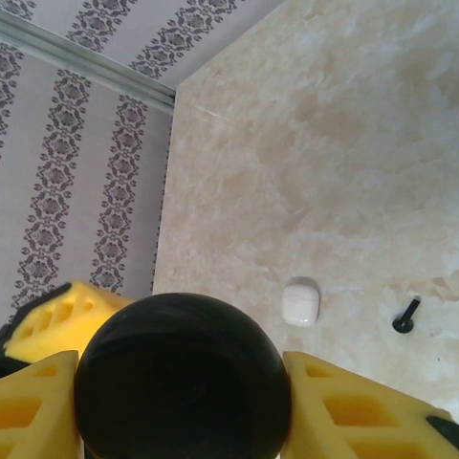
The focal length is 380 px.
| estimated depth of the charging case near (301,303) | 16.0 in |
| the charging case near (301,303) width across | 1.6 in |
